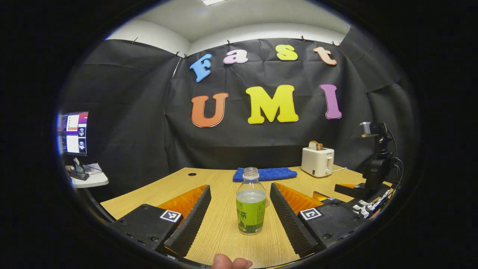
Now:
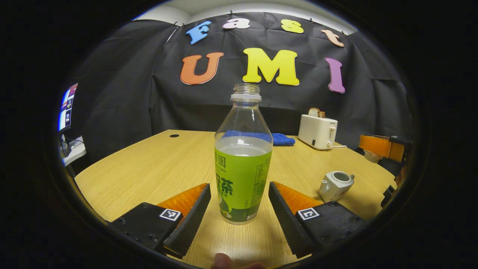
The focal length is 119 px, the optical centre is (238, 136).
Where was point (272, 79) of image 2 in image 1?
[273, 118]
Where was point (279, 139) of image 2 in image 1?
[283, 173]
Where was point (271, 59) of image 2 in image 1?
[271, 97]
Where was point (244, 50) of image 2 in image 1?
[246, 90]
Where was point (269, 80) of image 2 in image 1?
[271, 119]
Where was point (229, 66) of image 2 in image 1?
[235, 108]
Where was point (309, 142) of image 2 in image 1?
[309, 172]
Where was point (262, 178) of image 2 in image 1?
[262, 212]
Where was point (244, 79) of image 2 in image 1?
[249, 121]
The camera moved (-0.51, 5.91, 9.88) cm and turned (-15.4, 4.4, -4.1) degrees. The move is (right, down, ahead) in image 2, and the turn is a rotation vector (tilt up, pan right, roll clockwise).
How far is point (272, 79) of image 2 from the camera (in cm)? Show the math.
In image 1: (273, 118)
Lens distortion: too large to triangulate
Depth by eye ≈ 57.6 cm
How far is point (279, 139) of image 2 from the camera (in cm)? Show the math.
In image 1: (283, 173)
Lens distortion: too large to triangulate
Depth by eye ≈ 51.1 cm
